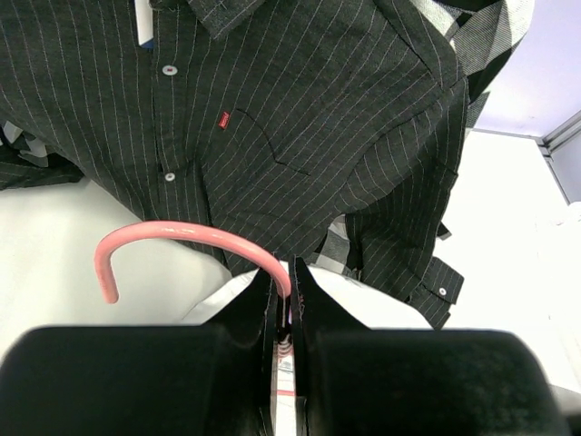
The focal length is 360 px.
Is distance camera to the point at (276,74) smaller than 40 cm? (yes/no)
yes
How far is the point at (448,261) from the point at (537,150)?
Somewhere around 413 mm.
